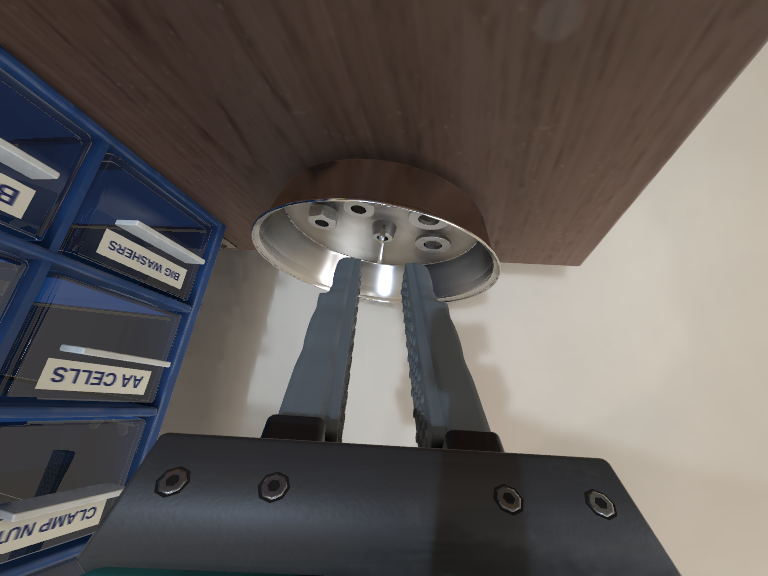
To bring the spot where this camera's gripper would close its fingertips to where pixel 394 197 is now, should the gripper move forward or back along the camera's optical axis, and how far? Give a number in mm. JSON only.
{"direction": "back", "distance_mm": 19}

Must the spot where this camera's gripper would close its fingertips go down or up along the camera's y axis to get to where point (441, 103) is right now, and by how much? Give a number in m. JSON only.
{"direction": "up", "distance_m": 0.071}

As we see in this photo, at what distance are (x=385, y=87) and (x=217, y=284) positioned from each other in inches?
12.85

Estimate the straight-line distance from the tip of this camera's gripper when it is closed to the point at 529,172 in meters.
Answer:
0.092

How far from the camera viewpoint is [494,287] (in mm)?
324

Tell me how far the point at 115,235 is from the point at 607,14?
0.814 ft

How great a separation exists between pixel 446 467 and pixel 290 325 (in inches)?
12.42

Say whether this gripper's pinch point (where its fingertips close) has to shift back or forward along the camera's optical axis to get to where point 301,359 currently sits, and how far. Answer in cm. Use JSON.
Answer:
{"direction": "back", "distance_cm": 7.4}

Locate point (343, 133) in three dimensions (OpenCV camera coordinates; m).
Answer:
(-0.020, -0.075, 0.165)

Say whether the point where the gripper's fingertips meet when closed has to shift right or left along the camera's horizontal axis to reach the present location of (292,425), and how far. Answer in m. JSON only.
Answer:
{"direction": "left", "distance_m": 0.018}

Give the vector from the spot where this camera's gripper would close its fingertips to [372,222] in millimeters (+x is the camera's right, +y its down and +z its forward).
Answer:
(-6, -36, 52)

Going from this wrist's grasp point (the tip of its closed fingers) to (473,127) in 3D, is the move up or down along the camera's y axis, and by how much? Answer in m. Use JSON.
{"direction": "up", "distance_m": 0.065}

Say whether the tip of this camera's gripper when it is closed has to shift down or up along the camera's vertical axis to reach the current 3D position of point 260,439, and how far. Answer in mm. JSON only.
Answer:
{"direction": "down", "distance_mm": 33}

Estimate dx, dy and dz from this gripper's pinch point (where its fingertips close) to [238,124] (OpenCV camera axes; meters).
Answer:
(-0.072, -0.076, 0.002)

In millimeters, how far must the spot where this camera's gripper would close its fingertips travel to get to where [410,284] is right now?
28

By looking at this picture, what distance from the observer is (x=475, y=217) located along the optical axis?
0.173m

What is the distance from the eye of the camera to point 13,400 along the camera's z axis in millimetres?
172

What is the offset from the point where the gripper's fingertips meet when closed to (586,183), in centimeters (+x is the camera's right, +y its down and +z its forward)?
(10.5, -4.7, 0.6)

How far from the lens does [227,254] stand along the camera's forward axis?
1.319 feet

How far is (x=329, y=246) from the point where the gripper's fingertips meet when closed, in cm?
11.0
